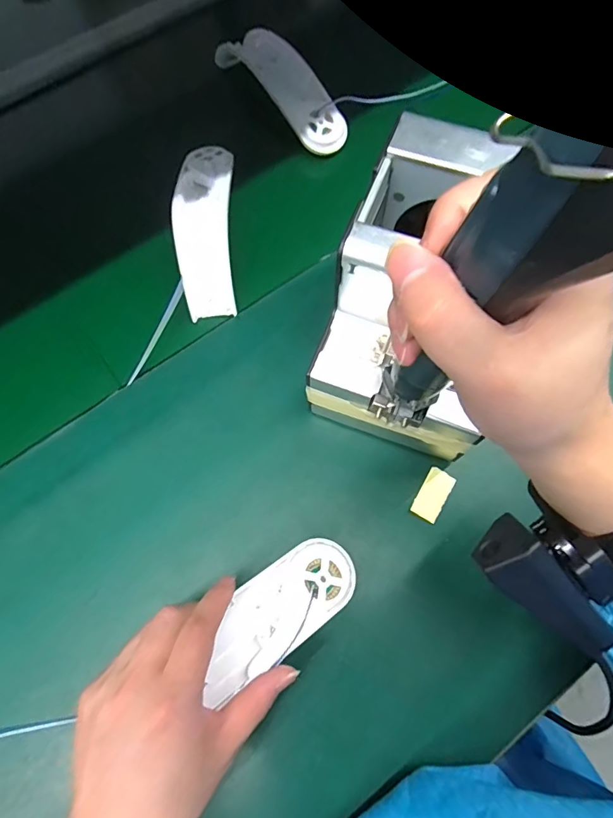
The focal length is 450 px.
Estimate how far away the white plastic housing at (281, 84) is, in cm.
50.2
